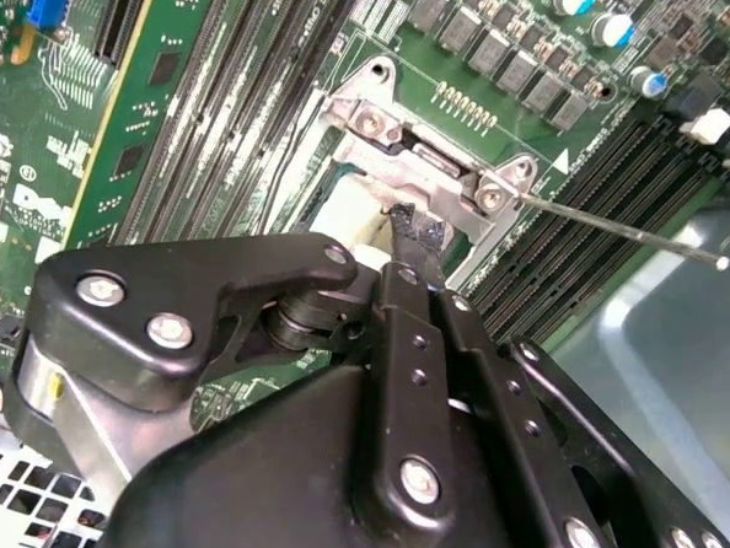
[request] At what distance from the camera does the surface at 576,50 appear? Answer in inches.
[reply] 5.5
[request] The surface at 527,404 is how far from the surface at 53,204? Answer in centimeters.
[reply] 16.4
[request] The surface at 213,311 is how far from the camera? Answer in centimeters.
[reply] 7.8
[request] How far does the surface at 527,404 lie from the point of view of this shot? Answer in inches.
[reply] 3.6
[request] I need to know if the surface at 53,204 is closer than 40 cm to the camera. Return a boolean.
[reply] true
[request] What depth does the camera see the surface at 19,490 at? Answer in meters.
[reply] 0.235
